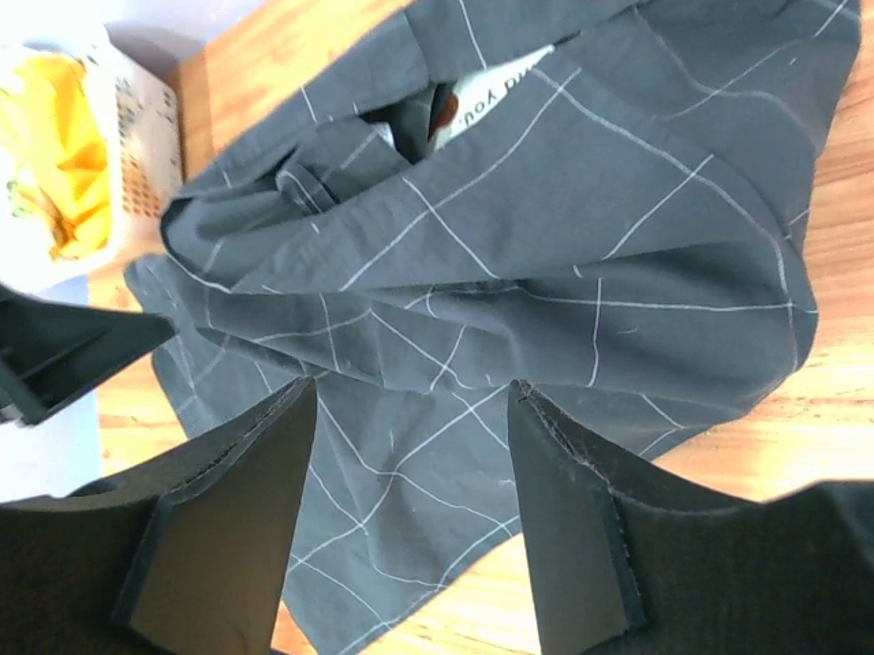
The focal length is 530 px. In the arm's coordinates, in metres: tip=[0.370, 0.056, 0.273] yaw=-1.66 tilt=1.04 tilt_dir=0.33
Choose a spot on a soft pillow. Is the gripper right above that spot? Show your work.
Soft pillow: at (499, 82)
Going straight down, the gripper lands at: (569, 374)
Gap right in the image ≈ -0.050 m
Gap up in the image ≈ 0.164 m
Image right, in the arm's axes = (cos(yaw), sin(yaw)) = (cos(-1.66), sin(-1.66)) = (-0.089, -0.996)
Image up, in the arm's axes = (-sin(yaw), cos(yaw)) = (0.996, -0.089)
Move = gap right × image right + gap up × image up = -0.050 × (-0.089, -0.996) + 0.164 × (0.996, -0.089) = (0.168, 0.035) m
Target = tip + move = (0.370, 0.056) + (0.168, 0.035) = (0.538, 0.091) m
Length of the move = √(0.168² + 0.035²) = 0.172 m
Lined up (within 0.02 m)? 0.172 ≥ 0.02, so no
